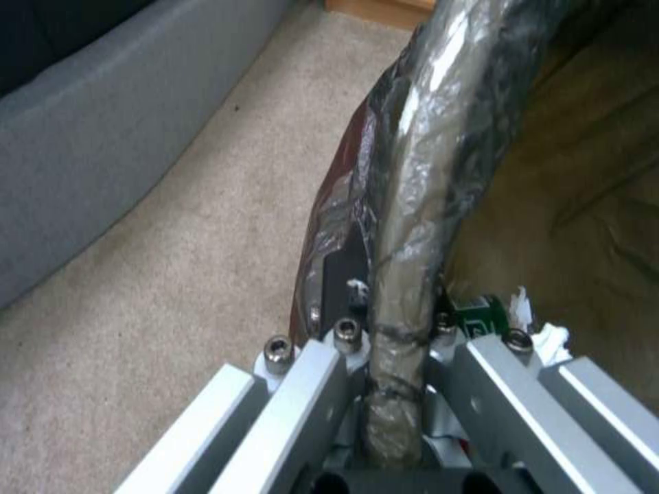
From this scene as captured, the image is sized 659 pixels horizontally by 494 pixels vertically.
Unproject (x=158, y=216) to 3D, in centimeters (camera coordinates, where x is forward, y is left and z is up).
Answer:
(50.7, 26.2, 3.7)

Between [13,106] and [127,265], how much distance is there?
0.592 feet

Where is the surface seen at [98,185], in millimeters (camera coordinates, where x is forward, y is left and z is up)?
(448, 316, 65)

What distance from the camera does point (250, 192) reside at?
0.544 metres

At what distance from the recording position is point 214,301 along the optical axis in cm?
43.9

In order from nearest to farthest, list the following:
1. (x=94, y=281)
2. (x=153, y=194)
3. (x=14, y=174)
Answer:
1. (x=14, y=174)
2. (x=94, y=281)
3. (x=153, y=194)

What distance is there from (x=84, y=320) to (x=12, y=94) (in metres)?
0.205

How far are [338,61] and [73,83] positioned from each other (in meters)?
0.540

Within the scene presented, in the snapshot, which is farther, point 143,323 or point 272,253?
point 272,253

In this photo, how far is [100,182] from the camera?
0.450 meters

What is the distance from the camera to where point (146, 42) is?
45.3 cm

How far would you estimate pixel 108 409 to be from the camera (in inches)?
14.33

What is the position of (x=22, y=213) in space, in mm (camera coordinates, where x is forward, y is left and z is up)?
(382, 359, 31)

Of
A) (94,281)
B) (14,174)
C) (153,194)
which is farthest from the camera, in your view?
(153,194)

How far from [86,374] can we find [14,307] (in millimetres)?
136

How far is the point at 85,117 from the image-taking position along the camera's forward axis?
0.404 metres

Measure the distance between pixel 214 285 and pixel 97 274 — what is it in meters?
0.163

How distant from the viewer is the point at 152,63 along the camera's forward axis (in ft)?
1.539

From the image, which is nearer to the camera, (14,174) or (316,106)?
(14,174)

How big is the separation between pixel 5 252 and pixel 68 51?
0.635 feet

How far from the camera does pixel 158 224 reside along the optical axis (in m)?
0.500

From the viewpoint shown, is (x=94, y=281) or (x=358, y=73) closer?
(x=94, y=281)

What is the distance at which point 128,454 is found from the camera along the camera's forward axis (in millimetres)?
344
